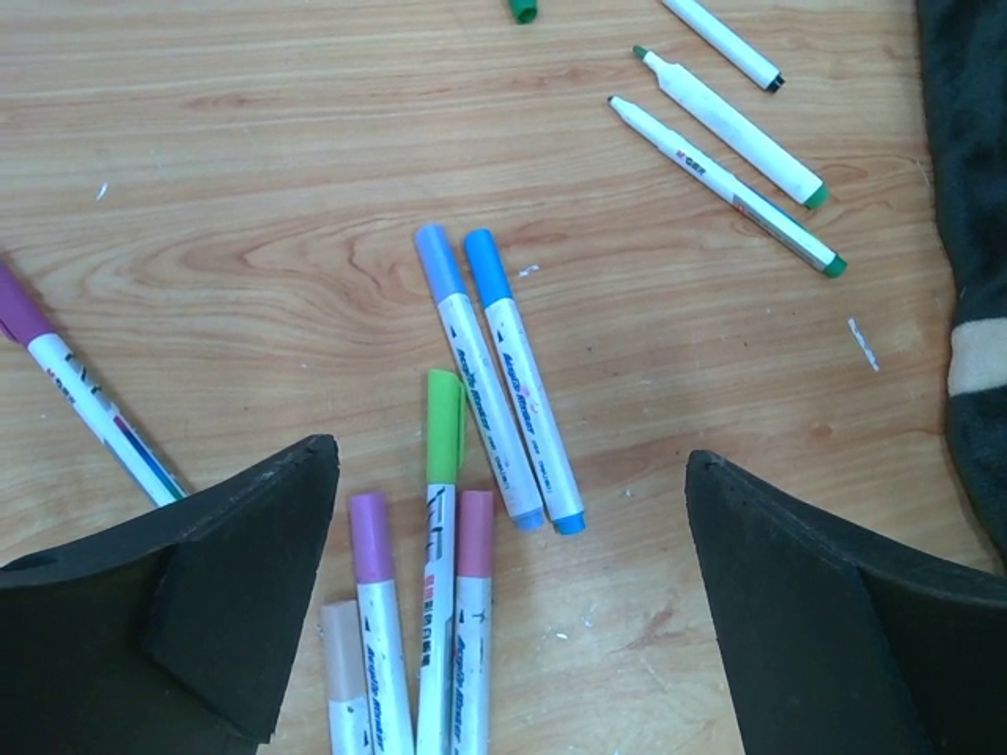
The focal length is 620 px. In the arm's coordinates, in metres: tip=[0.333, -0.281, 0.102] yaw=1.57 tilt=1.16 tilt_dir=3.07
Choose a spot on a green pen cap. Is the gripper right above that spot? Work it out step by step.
Green pen cap: at (446, 392)
Where the gripper would land: (474, 492)
Gap right in the picture ~ -0.012 m
Gap up in the picture ~ 0.035 m
Picture right, in the arm's axes = (cos(yaw), sin(yaw)) = (cos(1.57), sin(1.57)) = (0.001, 1.000)
Picture up, in the arm's axes = (-sin(yaw), cos(yaw)) = (-1.000, 0.001)
Move = gap right * picture right + gap up * picture up = -0.012 * (0.001, 1.000) + 0.035 * (-1.000, 0.001) = (-0.035, -0.012) m
Target = tip + move = (0.333, -0.281) + (-0.035, -0.012) = (0.298, -0.293) m
Distance to move = sqrt((-0.035)**2 + (-0.012)**2) = 0.037 m
Lined up (within 0.02 m)? 0.037 >= 0.02, so no
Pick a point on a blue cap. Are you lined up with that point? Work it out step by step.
Blue cap: at (435, 250)
Where the gripper would land: (474, 492)
Gap right in the picture ~ -0.020 m
Gap up in the picture ~ 0.091 m
Picture right, in the arm's axes = (cos(yaw), sin(yaw)) = (cos(1.57), sin(1.57)) = (0.001, 1.000)
Picture up, in the arm's axes = (-sin(yaw), cos(yaw)) = (-1.000, 0.001)
Move = gap right * picture right + gap up * picture up = -0.020 * (0.001, 1.000) + 0.091 * (-1.000, 0.001) = (-0.091, -0.020) m
Target = tip + move = (0.333, -0.281) + (-0.091, -0.020) = (0.242, -0.301) m
Distance to move = sqrt((-0.091)**2 + (-0.020)**2) = 0.093 m
Lined up (within 0.02 m)? 0.093 >= 0.02, so no
